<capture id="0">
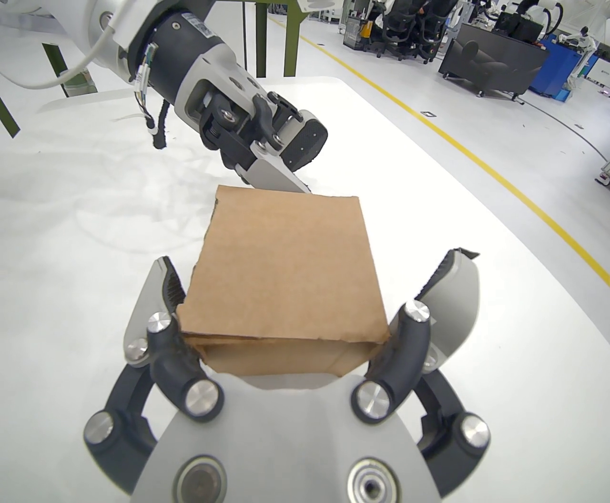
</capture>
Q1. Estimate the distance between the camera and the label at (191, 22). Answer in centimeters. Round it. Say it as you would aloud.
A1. Thirteen centimetres

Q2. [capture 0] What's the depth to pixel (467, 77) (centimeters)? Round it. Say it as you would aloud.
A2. Two hundred sixty-two centimetres

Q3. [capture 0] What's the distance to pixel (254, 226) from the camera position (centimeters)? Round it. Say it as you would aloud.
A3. Eleven centimetres

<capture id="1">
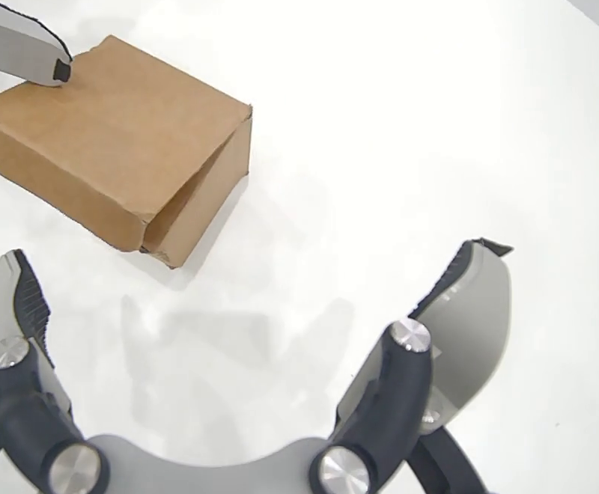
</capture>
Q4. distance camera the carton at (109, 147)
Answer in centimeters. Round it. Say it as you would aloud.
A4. Twelve centimetres

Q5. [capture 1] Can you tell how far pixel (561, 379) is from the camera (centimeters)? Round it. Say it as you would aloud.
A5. Twenty-five centimetres

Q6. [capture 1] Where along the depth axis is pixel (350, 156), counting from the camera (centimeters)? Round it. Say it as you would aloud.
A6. Twenty-four centimetres

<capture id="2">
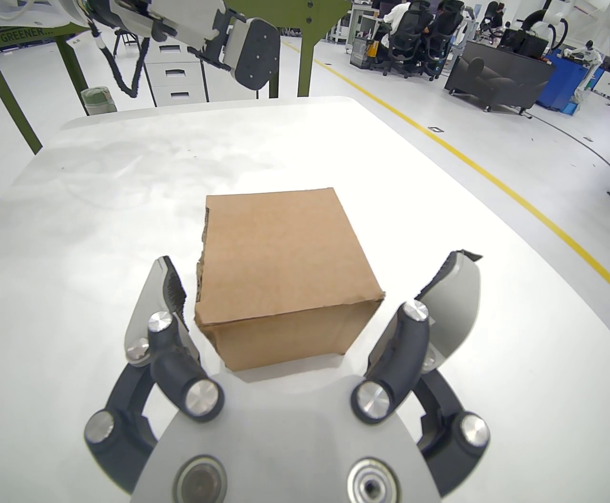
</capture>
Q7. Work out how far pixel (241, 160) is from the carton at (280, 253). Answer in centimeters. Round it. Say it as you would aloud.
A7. Twenty-five centimetres

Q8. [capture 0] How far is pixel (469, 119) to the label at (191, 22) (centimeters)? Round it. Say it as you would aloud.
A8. Two hundred eighty-four centimetres

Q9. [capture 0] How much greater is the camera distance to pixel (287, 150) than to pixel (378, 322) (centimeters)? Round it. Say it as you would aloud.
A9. Fourteen centimetres

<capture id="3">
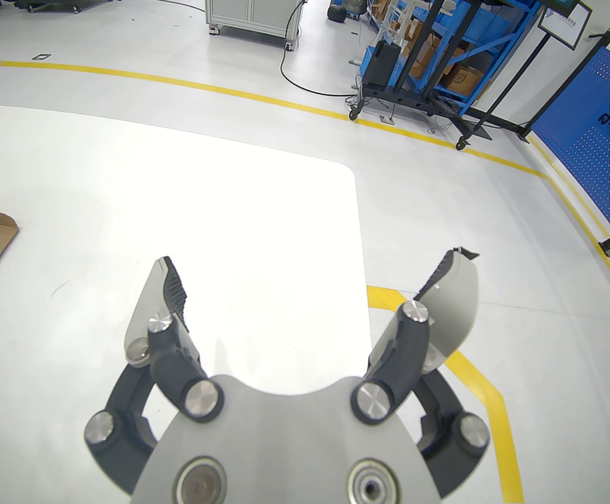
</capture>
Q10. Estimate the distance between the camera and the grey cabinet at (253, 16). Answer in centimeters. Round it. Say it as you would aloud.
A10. Two hundred twenty-four centimetres

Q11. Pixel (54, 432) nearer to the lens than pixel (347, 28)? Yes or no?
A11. Yes

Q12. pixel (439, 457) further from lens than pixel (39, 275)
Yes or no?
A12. No

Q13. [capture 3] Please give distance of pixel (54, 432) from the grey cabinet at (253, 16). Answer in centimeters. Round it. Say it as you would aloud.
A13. Three hundred twenty-eight centimetres

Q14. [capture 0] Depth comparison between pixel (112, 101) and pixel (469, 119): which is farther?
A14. Pixel (469, 119)

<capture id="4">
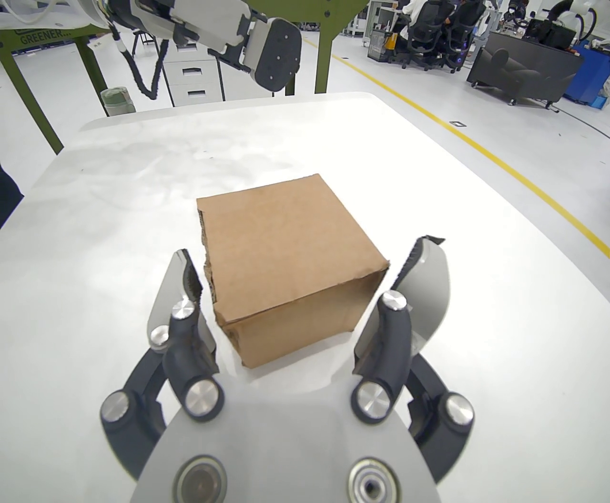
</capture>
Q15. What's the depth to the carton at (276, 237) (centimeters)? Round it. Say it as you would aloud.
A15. Twelve centimetres

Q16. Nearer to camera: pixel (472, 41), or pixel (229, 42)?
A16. Pixel (229, 42)

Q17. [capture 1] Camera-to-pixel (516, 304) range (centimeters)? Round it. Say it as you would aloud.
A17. Twenty-five centimetres

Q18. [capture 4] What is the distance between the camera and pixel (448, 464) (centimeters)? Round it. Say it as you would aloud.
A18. Five centimetres

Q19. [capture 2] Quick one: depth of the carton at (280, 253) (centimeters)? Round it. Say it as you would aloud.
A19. Eleven centimetres

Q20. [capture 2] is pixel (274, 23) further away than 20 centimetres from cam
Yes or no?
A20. Yes

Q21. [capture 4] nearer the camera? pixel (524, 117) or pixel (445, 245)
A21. Pixel (445, 245)

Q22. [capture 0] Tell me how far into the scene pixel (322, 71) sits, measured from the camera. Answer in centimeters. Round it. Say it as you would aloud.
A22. Two hundred sixty-one centimetres

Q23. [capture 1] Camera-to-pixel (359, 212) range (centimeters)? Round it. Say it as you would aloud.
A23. Twenty-four centimetres

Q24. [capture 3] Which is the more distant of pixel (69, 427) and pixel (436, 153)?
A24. Pixel (436, 153)

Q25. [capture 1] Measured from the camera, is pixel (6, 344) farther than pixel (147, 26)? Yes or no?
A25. No

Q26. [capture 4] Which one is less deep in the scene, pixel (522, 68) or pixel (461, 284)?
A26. Pixel (461, 284)

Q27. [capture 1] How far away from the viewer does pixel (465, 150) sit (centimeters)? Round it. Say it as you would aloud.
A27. Twenty-six centimetres

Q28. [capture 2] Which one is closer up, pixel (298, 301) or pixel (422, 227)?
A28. Pixel (298, 301)

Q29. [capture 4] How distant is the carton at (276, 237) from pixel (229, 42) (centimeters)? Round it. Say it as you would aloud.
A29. Eleven centimetres

